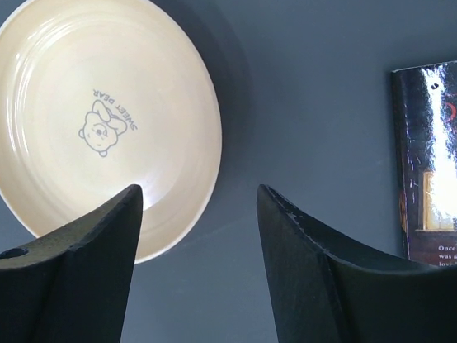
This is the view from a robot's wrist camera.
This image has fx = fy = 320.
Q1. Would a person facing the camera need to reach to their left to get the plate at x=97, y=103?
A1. No.

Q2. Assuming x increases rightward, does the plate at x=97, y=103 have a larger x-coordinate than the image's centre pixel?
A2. No.

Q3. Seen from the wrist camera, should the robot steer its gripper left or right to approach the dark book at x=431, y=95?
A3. Right.

